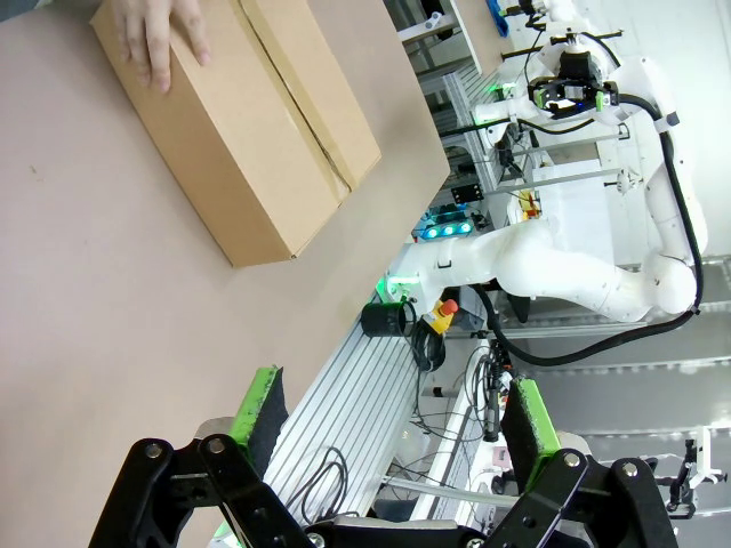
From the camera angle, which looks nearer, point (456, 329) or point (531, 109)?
point (456, 329)

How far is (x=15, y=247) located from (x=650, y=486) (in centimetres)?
43.9

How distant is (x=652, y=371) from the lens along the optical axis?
8.100 feet

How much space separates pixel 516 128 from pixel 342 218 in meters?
2.18

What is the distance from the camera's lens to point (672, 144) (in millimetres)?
533

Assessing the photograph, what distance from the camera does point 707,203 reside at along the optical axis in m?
2.59

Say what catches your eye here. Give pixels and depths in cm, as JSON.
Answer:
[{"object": "box", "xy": [235, 125], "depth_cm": 37.4}]

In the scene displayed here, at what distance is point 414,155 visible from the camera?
2.927 feet

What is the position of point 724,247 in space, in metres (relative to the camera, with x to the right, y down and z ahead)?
(3.301, -0.306, 2.770)

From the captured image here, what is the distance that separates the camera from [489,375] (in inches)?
49.29

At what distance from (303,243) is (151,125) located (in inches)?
8.48

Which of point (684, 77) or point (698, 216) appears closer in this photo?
point (698, 216)

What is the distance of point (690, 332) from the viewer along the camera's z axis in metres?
2.52

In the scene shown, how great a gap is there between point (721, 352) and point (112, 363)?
3.49 m

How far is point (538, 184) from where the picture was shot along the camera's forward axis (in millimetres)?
1778

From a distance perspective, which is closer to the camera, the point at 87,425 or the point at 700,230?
the point at 87,425

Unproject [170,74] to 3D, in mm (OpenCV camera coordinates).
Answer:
(-184, -195, 329)

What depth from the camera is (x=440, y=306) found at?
112.3 centimetres
